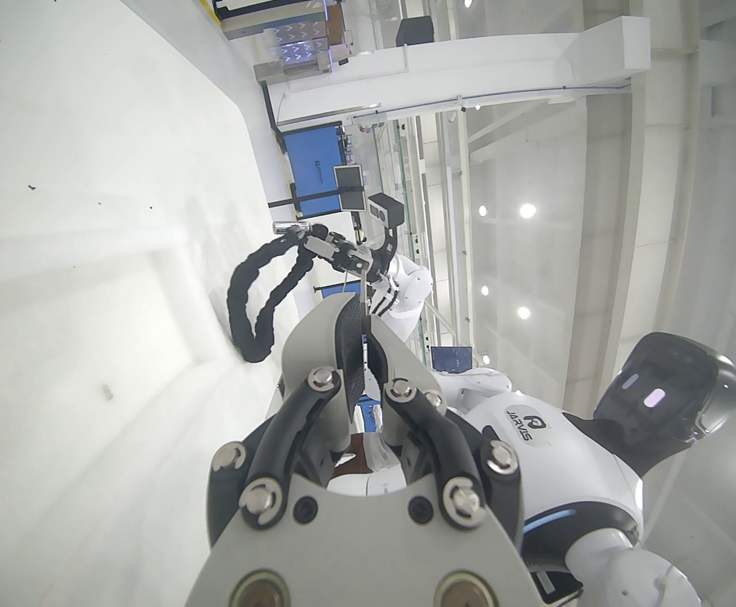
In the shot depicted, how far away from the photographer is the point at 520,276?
15.684 feet

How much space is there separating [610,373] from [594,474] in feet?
17.326

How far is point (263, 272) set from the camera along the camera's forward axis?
634 mm

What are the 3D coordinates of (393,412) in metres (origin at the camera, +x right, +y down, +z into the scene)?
(0.010, 0.031, 0.085)

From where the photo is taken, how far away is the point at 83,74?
0.703 feet

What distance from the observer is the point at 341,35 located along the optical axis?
3335 mm

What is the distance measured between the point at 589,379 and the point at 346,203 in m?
4.999

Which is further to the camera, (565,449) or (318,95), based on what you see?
(318,95)

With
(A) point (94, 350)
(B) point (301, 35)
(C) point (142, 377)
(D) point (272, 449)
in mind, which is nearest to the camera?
(D) point (272, 449)

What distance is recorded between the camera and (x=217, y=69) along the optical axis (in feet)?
8.001

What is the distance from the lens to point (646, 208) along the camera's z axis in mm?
3439

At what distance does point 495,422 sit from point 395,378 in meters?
0.501

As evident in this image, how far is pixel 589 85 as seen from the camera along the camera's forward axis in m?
3.447

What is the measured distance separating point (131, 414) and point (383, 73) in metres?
4.757

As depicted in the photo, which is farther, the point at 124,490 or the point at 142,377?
the point at 142,377

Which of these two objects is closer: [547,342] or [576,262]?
[576,262]

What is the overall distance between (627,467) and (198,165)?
836 mm

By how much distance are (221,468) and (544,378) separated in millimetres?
6053

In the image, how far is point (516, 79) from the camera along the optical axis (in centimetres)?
340.9

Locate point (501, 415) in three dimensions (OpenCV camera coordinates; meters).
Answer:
(0.261, 0.189, 0.498)

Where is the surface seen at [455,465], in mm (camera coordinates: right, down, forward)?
(23, 36, 64)

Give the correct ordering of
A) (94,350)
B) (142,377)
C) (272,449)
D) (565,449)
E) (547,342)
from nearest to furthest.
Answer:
(272,449), (94,350), (142,377), (565,449), (547,342)

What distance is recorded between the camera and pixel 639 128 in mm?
3241
